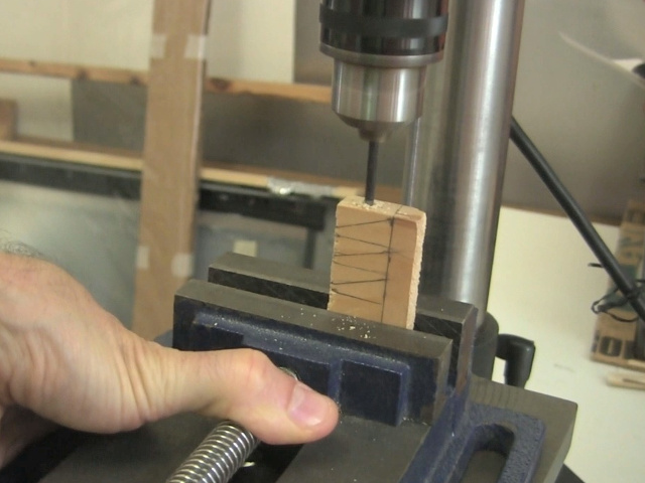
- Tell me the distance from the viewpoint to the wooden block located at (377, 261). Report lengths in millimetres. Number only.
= 460
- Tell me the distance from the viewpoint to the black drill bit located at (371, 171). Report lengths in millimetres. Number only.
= 461
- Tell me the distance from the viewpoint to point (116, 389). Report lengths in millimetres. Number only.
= 448
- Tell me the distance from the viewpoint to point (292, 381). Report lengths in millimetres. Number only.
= 449
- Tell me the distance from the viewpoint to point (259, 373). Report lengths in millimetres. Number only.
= 445
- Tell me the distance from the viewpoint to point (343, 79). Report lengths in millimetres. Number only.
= 438
